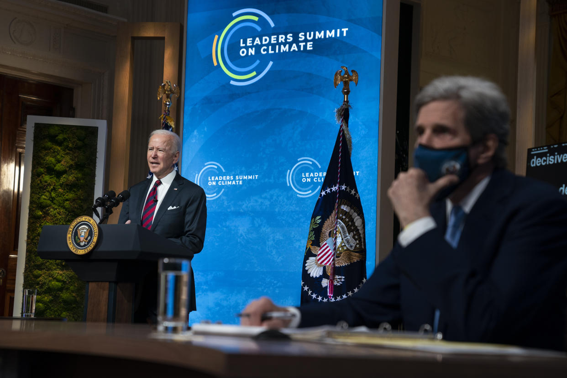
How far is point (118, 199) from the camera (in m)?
7.309
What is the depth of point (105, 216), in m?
7.100
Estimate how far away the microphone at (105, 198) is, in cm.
718.0
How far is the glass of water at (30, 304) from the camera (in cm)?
779.3
